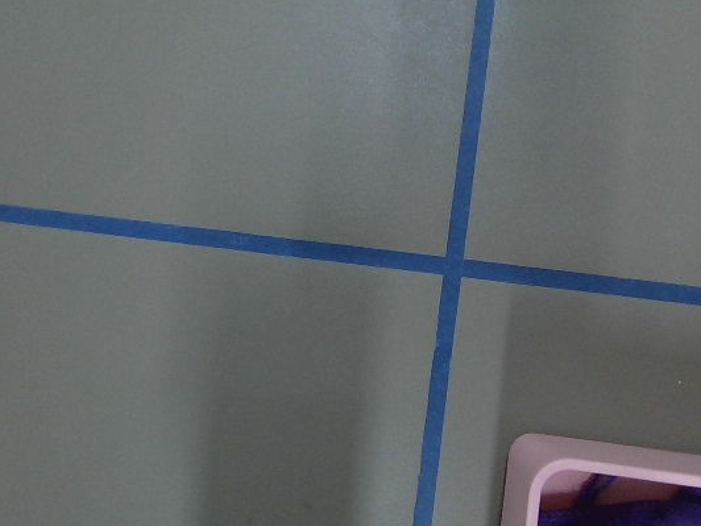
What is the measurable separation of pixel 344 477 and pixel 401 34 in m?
0.249

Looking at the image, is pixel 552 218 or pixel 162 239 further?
pixel 162 239

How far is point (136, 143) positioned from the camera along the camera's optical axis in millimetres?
357

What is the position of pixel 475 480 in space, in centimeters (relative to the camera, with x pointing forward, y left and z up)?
(32.3, -6.7, -11.7)

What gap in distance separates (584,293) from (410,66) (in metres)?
0.159

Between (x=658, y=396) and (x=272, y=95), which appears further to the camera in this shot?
(x=272, y=95)

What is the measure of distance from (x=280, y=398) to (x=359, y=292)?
0.073 metres

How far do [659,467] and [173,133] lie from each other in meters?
0.297

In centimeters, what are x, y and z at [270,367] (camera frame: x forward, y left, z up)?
(33.9, 4.4, -5.8)

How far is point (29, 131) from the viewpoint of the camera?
1.197 feet

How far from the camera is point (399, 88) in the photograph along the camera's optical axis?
13.55 inches

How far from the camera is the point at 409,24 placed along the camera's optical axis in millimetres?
346

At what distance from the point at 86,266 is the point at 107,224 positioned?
2.7 cm

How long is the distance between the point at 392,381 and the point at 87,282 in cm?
18.1

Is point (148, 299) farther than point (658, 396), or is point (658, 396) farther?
point (148, 299)

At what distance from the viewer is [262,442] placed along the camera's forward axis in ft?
1.104

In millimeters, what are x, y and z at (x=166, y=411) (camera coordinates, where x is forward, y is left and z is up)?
(343, 102, -83)

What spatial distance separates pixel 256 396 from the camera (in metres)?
0.339

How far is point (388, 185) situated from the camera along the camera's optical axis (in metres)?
0.340

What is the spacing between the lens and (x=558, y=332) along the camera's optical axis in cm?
32.4

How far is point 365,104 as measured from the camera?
34.5 centimetres
